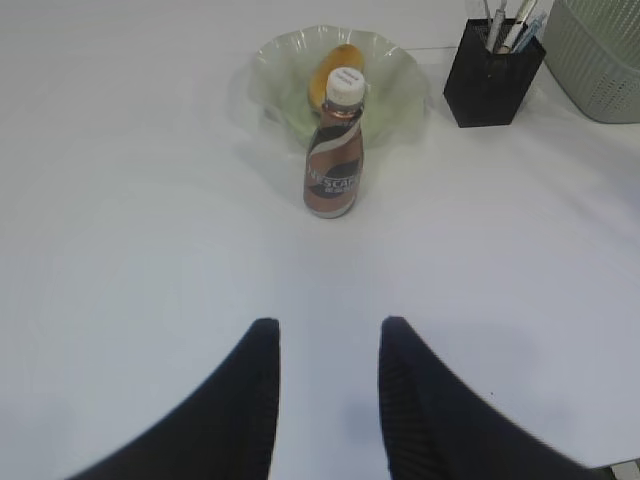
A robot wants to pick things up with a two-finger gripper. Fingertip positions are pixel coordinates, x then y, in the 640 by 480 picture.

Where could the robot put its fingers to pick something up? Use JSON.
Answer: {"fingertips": [[309, 107], [374, 117]]}

